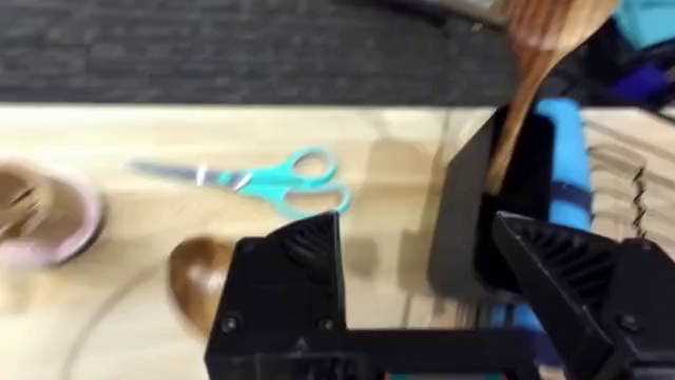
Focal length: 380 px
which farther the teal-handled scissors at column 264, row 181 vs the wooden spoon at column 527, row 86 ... The teal-handled scissors
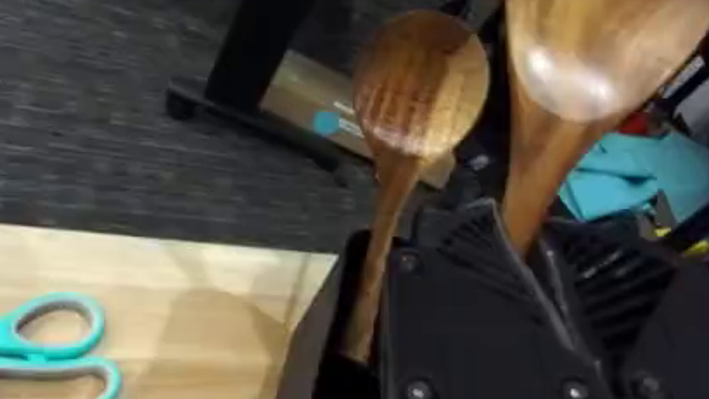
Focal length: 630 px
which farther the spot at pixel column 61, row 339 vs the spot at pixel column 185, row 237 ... The spot at pixel column 185, row 237
